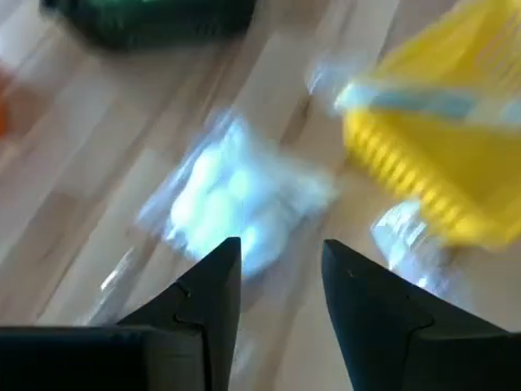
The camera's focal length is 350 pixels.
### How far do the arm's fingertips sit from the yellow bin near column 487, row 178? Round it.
20 centimeters

